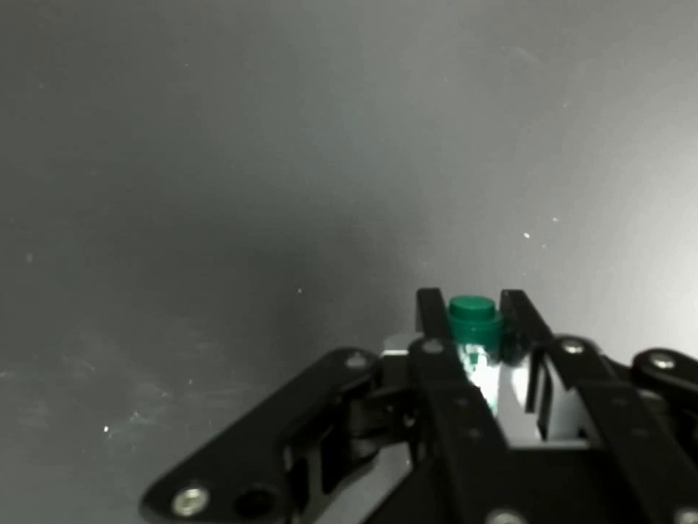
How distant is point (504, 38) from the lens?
0.205 m

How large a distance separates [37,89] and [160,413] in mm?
140

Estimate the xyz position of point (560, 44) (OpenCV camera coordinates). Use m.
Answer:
(0.083, -0.085, 0.205)

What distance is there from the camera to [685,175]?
0.689ft

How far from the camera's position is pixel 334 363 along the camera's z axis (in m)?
0.118

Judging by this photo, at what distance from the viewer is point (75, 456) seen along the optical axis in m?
0.239

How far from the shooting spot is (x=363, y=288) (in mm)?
223

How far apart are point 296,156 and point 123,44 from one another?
3.06 inches

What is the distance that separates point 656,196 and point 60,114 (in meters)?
0.241

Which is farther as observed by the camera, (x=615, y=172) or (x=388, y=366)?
(x=615, y=172)

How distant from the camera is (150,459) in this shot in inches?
9.35

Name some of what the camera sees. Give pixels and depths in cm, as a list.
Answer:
- marker [475,321]: 16.1 cm

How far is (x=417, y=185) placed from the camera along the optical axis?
21.5 centimetres

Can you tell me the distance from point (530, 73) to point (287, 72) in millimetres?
95

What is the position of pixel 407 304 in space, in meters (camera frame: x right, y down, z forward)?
(0.025, 0.018, 0.223)

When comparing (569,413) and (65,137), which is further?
(65,137)

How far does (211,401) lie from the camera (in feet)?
0.763

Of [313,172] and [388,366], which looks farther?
[313,172]
